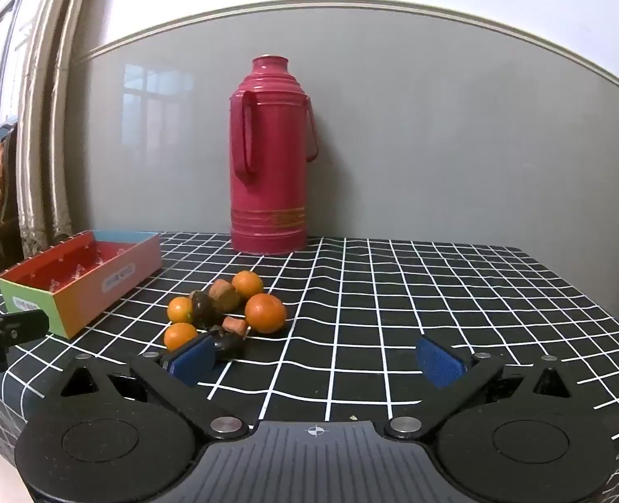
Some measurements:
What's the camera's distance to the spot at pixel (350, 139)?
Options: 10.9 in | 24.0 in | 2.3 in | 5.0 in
24.0 in
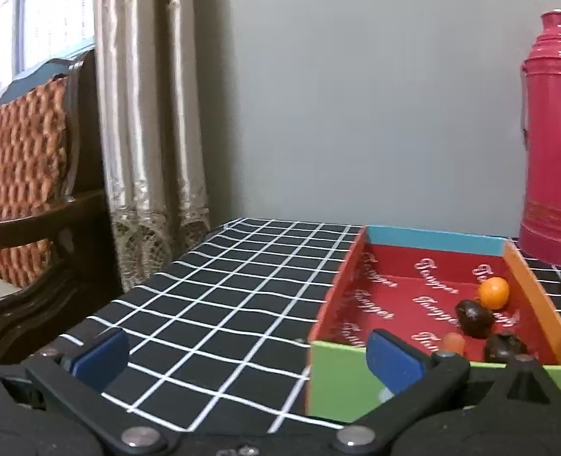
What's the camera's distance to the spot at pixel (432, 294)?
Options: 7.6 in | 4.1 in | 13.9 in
13.9 in
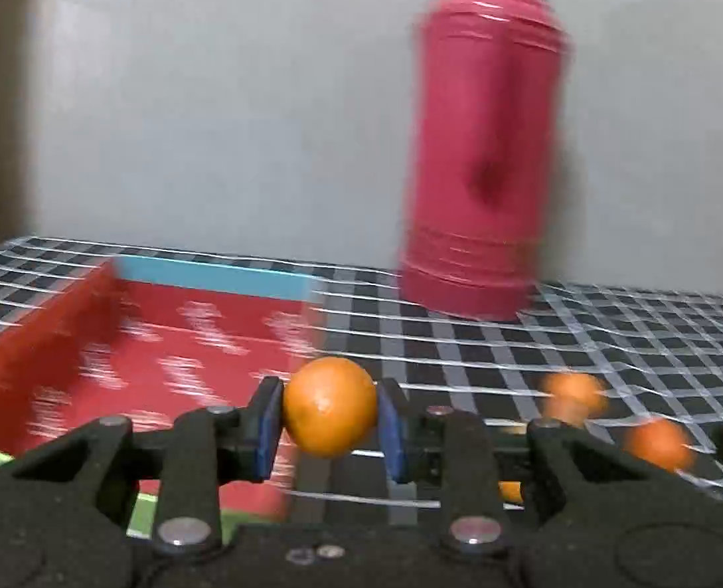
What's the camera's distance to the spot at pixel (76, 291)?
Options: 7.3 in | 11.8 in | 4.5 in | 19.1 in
11.8 in
